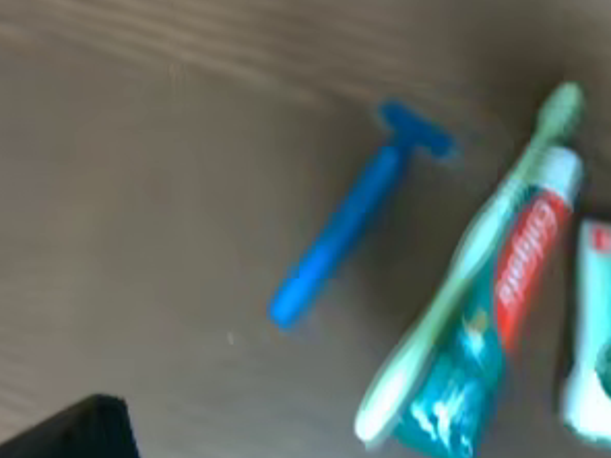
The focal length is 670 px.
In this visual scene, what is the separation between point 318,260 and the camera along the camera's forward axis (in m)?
0.30

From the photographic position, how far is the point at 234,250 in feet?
1.04

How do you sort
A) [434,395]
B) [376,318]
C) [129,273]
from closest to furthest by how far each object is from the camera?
[434,395]
[376,318]
[129,273]

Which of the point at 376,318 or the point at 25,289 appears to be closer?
the point at 376,318

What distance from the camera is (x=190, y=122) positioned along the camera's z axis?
33.6 centimetres

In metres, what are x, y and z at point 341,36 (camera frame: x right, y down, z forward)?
(0.019, -0.098, 0.338)

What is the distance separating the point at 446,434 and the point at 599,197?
131 mm

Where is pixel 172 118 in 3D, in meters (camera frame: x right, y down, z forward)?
(-0.062, -0.054, 0.338)

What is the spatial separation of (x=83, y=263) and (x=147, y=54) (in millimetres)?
106

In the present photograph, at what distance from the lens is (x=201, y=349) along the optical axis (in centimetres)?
30.7

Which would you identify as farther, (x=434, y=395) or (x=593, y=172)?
(x=593, y=172)

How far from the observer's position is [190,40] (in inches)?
13.70

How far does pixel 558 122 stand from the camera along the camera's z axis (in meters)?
0.30

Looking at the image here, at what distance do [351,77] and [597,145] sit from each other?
0.413ft

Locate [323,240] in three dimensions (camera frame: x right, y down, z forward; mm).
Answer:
(9, 5, 300)

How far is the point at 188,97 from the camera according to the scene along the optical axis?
0.34 metres

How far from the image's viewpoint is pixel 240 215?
32.0 cm

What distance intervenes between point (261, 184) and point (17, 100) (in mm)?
127

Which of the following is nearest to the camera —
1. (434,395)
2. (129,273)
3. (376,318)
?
(434,395)

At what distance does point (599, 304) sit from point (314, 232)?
130 millimetres

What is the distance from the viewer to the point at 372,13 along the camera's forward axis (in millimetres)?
340

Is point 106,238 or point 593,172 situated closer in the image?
point 593,172

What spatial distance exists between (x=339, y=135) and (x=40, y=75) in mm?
150
